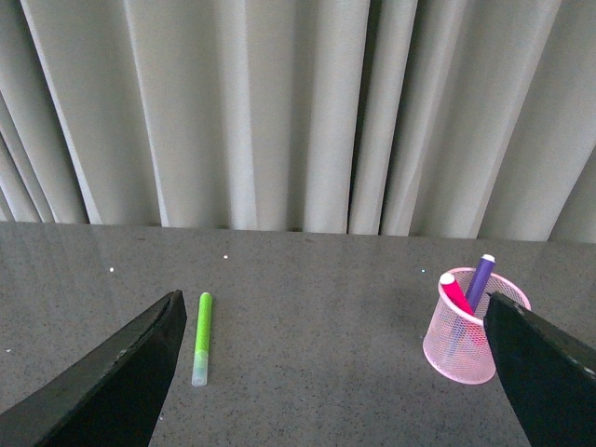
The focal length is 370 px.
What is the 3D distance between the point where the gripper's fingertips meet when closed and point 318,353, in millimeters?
355

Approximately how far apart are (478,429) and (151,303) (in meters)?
0.405

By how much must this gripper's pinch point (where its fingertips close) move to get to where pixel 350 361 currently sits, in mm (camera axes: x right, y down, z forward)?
(52, 131, 324)

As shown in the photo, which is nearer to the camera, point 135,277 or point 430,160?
point 135,277

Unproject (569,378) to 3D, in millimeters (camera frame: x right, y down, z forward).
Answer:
(53, 29, 72)

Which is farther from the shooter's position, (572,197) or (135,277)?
(572,197)

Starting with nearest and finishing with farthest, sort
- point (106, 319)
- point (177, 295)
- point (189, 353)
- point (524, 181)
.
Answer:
point (177, 295) → point (189, 353) → point (106, 319) → point (524, 181)

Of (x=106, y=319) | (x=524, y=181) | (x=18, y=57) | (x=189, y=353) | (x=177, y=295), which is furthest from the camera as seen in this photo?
(x=524, y=181)

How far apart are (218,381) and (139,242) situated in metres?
0.315

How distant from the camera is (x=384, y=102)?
1.764ft

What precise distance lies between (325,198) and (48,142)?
44.3 centimetres

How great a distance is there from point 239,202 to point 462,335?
1.337ft

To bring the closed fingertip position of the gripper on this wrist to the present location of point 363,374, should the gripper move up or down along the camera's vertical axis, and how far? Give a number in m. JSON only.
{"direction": "down", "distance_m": 0.140}

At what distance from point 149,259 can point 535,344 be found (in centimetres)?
56.8

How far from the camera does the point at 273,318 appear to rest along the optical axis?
18.86 inches

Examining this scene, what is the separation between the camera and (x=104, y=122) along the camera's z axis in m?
0.567

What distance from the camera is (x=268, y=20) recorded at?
0.483 meters

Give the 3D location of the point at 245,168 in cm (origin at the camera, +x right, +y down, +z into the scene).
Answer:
(-8.4, -9.7, 59.5)

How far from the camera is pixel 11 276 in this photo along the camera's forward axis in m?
0.524

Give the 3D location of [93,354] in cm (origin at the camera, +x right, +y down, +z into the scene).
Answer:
(-4.0, 2.5, 7.3)

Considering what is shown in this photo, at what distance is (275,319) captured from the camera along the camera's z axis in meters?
0.476

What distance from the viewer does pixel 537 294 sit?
1.804 feet

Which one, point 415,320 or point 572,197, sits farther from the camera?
point 572,197

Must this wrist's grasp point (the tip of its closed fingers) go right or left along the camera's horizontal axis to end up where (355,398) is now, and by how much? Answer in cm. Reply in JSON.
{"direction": "right", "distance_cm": 5.1}

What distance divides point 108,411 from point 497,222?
0.752m

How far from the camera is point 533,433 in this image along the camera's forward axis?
8.3 cm

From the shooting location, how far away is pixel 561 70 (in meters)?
0.544
